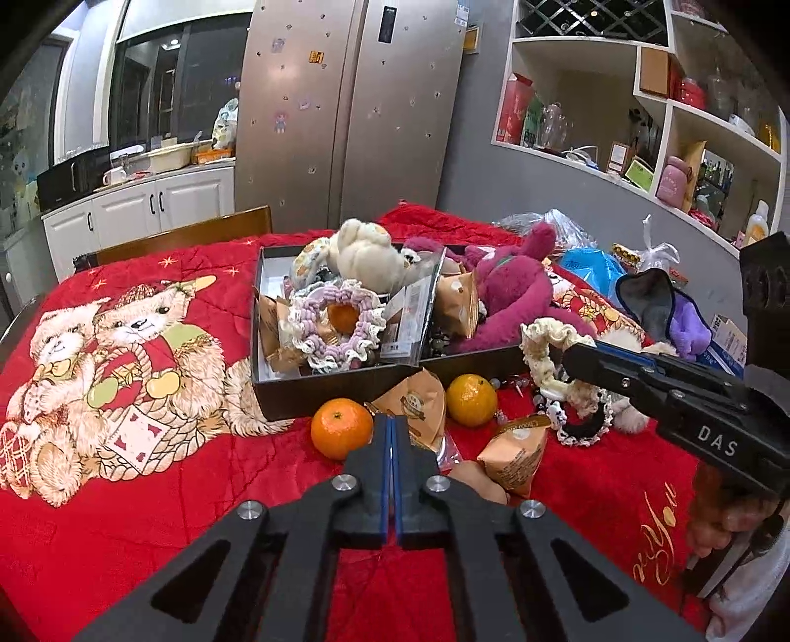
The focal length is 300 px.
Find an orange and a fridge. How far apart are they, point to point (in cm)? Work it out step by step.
Orange: at (341, 426), depth ≈ 16.8 cm
Fridge: at (346, 97), depth ≈ 88.6 cm
Gap across the image ≈ 100.2 cm
Depth gap = 88.6 - 16.8 = 71.8 cm
Straight-line distance = √(gap across the image² + depth gap²) = √(100.2² + 71.8²) = 123.3 cm
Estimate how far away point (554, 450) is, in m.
0.20
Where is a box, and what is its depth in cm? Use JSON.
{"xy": [284, 397], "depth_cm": 18.4}
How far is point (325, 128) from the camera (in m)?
0.95
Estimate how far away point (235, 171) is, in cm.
92.8
